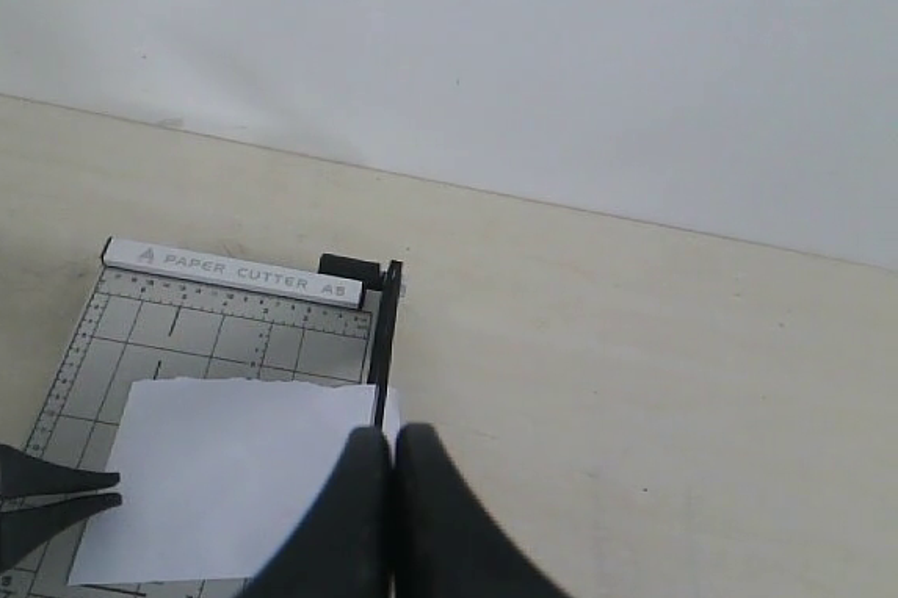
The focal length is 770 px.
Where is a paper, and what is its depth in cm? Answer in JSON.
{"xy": [224, 462], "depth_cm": 42.6}
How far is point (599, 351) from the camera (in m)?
0.535
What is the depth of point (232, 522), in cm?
40.8
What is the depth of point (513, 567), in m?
0.078
